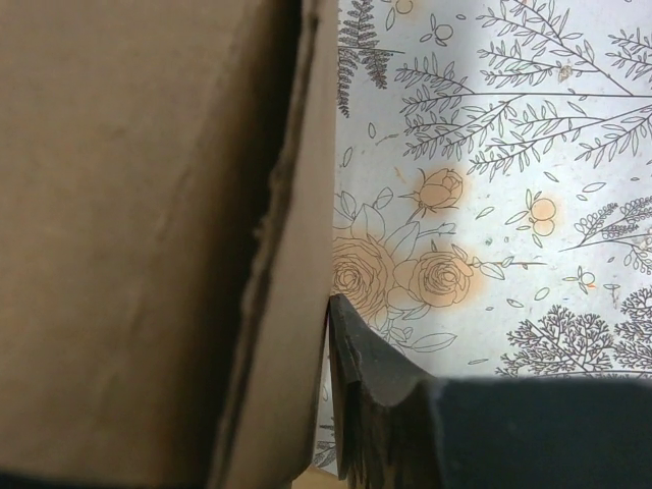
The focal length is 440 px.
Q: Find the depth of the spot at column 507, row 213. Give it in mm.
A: 193
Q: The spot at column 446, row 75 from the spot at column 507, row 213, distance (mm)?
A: 64
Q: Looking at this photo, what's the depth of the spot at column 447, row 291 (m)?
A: 0.201
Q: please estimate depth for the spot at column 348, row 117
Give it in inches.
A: 7.6
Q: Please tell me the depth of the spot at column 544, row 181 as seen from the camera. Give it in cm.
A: 18.9
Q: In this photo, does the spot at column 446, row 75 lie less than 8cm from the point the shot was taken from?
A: No.
